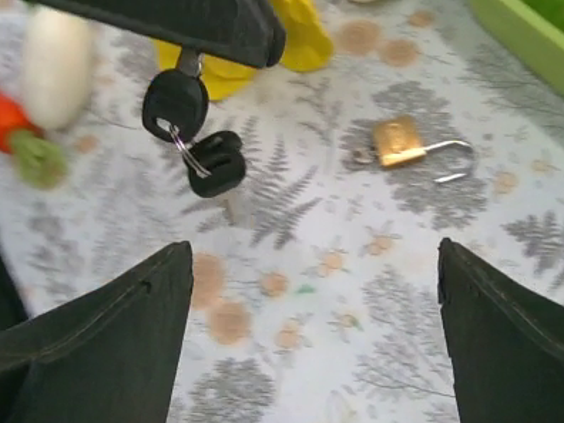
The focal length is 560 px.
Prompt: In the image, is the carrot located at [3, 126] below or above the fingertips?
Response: In the image, the carrot located at [3, 126] is above the fingertips.

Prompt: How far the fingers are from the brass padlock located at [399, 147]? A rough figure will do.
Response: Approximately 26 cm.

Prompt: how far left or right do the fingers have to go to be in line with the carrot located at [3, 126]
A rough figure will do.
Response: 26 cm to the left, approximately.

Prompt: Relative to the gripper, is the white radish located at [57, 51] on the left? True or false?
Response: True.

